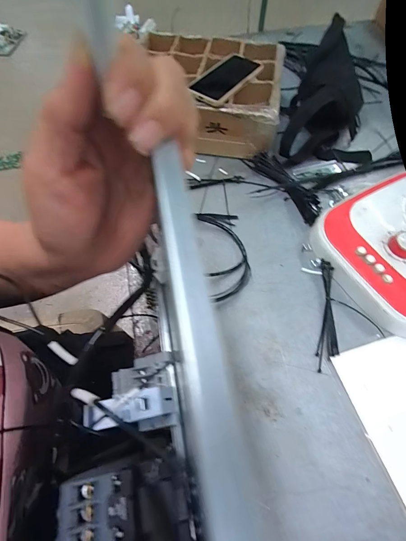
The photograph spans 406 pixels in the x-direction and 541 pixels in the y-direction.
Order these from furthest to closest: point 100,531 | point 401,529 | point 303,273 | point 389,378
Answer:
point 303,273 > point 389,378 > point 401,529 > point 100,531

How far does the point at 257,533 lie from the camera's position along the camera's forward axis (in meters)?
0.291

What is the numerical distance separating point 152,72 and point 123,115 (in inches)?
1.05

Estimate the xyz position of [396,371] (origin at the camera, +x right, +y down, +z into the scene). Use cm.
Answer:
(26.9, 14.1, 36.8)

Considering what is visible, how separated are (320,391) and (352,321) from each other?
0.386 feet

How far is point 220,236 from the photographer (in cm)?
47.5

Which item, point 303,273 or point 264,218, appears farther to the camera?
point 264,218

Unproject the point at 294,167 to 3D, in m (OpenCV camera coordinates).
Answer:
(0.196, -0.219, 0.562)

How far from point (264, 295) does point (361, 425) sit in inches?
8.28

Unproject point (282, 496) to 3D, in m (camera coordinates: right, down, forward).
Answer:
(0.092, 0.263, 0.306)

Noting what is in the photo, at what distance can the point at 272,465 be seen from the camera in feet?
1.052

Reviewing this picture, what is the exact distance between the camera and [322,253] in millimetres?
440

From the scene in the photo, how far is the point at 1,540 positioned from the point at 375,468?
372 millimetres

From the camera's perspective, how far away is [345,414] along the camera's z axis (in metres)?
0.346

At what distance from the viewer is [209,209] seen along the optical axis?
19.42 inches

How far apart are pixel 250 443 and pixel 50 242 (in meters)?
0.327

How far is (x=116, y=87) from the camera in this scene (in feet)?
0.353

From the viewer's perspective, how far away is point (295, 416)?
345 millimetres

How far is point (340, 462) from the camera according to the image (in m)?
0.320

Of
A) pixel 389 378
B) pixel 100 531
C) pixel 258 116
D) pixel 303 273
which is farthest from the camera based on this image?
pixel 258 116

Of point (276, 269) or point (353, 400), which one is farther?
point (276, 269)

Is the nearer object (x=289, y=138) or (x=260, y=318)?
(x=260, y=318)

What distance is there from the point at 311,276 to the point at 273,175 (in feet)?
0.729
